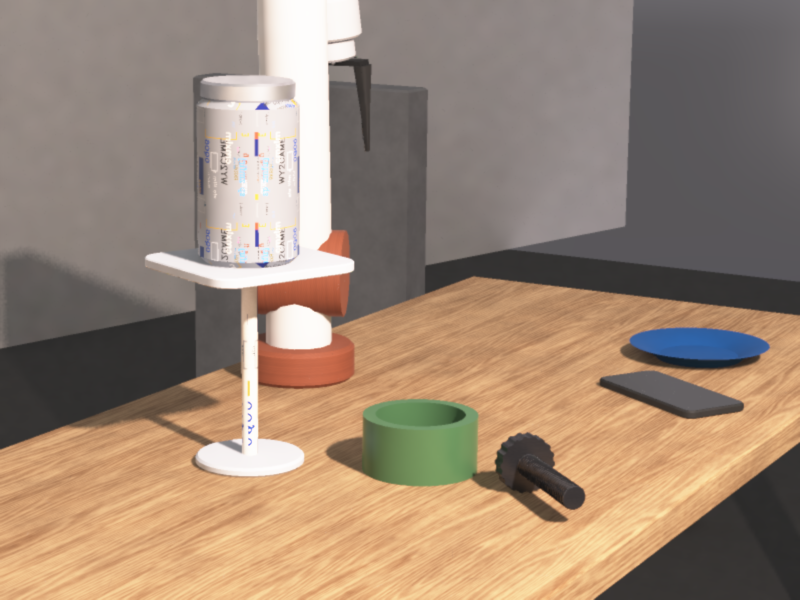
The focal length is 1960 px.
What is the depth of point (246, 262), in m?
1.579
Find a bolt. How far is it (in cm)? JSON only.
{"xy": [535, 470], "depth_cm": 155.1}
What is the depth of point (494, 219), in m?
6.909
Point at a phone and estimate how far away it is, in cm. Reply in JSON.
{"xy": [671, 394], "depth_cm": 187.1}
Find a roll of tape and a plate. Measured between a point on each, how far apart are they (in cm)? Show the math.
Roll of tape: pixel (420, 446), depth: about 159.7 cm
Plate: pixel (699, 346), depth: about 208.4 cm
Difference in the image plane: about 31.0 cm
Depth difference = 208.4 - 159.7 = 48.7 cm
Total distance = sqrt(difference in the image plane^2 + depth difference^2) = sqrt(31.0^2 + 48.7^2) = 57.7 cm
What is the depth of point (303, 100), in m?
1.835
